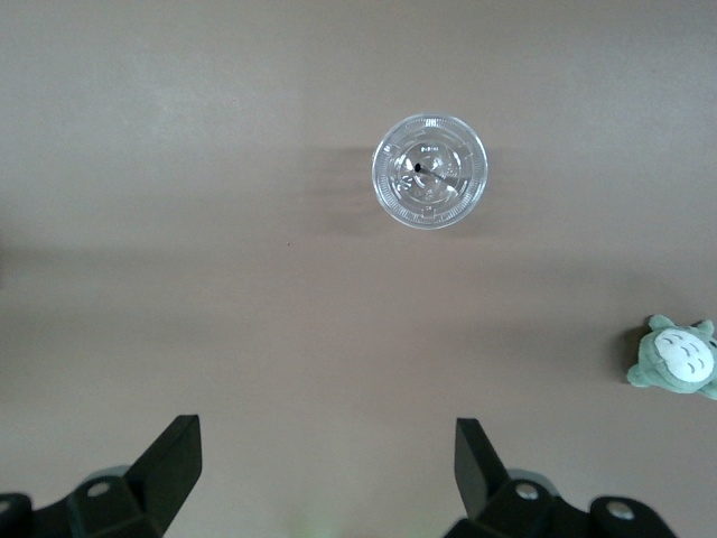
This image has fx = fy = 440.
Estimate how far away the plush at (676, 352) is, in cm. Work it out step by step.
True size ~ 7.6 cm
Edge pixels: (671, 390), (681, 326)
Apparent size = sqrt((681 - 671)**2 + (390 - 326)**2) = 65 px
Distance from the camera = focal length * true size / apparent size = 440 * 7.6 / 65 = 51.4 cm
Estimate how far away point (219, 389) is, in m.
0.590
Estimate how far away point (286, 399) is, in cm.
58.9
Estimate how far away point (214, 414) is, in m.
0.599
